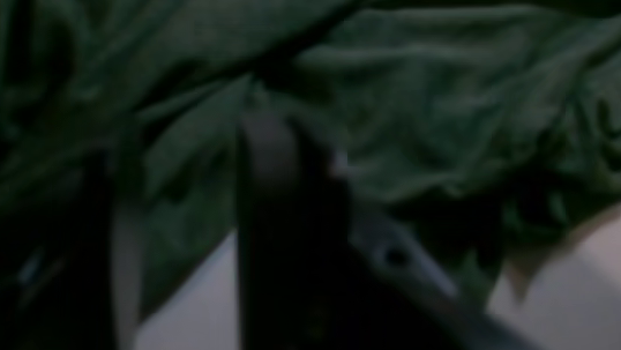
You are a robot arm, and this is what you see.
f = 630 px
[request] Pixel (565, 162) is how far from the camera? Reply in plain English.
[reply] 0.34 metres.
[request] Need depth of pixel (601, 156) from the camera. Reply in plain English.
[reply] About 0.37 metres.
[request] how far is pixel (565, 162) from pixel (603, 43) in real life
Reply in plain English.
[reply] My estimate is 0.13 metres.
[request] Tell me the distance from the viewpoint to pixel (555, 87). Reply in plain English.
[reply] The camera is 0.37 metres from pixel (555, 87).
